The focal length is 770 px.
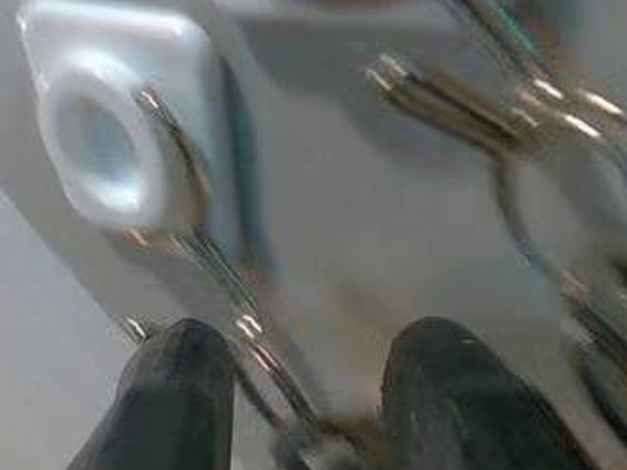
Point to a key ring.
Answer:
(269,368)

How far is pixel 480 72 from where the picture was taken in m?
0.09

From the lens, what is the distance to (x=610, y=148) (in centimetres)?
8.4

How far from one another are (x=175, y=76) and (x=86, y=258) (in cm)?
5.9

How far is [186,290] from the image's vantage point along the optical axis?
13.9cm

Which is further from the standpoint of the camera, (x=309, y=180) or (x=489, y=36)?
(x=309, y=180)

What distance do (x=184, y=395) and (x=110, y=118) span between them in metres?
0.06

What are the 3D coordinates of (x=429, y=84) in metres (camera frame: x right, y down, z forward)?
(0.013, -0.017, 0.092)

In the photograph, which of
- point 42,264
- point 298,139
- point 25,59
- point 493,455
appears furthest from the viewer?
point 42,264

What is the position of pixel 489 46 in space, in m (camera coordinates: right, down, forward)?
(0.019, -0.020, 0.086)

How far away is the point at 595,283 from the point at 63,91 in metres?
0.09

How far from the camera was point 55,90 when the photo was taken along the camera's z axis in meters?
0.13

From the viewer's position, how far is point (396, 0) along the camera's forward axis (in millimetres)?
88

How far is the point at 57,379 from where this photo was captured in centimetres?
19.8

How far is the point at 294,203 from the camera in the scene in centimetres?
11.9

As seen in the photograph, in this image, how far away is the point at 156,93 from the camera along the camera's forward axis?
11.8cm

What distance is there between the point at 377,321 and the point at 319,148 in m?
0.03

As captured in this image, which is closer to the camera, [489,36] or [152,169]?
[489,36]
